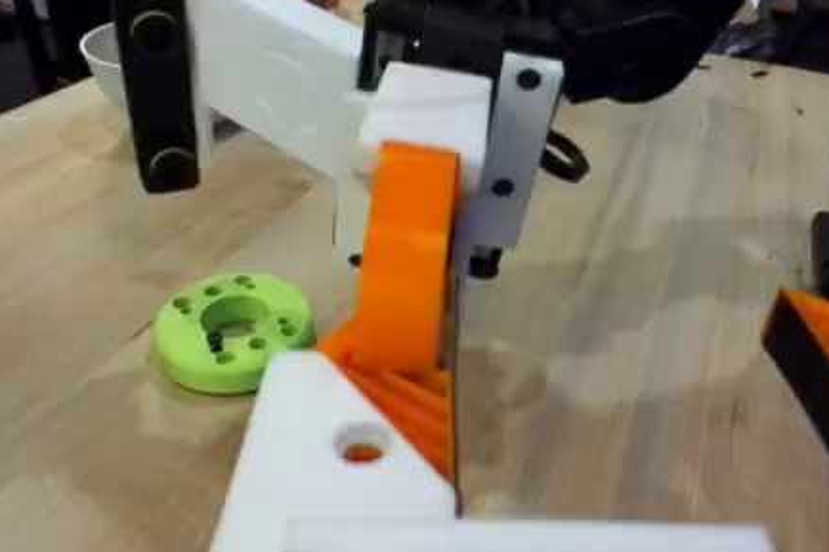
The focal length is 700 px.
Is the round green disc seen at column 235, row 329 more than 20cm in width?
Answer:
Nope.
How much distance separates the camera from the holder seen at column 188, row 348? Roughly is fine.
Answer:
38cm.
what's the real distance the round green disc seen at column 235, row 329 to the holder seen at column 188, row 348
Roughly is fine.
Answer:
4cm.
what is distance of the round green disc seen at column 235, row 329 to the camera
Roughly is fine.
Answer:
41cm.
